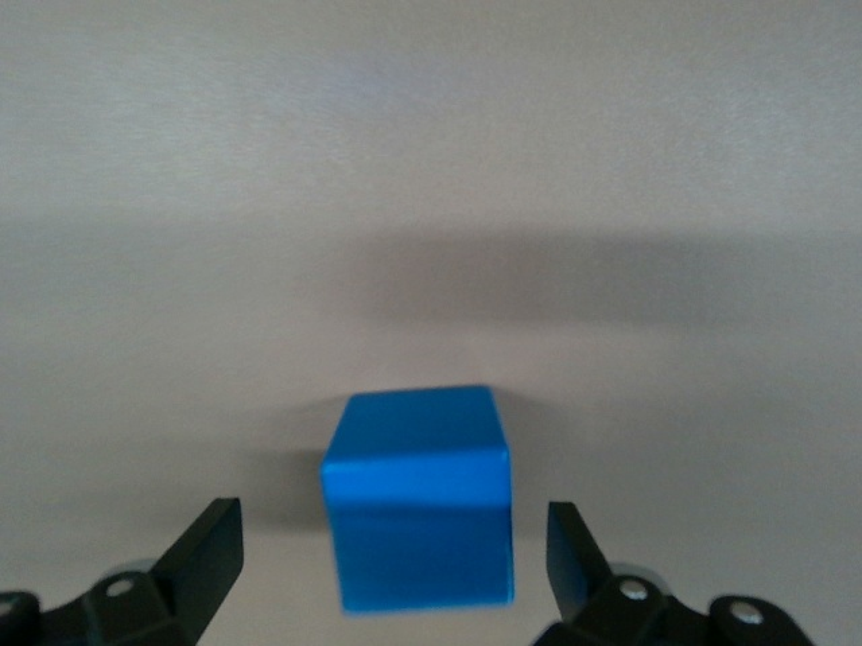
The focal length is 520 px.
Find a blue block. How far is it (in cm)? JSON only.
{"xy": [420, 512], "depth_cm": 13.8}
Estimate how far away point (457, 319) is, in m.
0.173
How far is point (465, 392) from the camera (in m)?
0.174
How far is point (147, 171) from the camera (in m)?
0.160
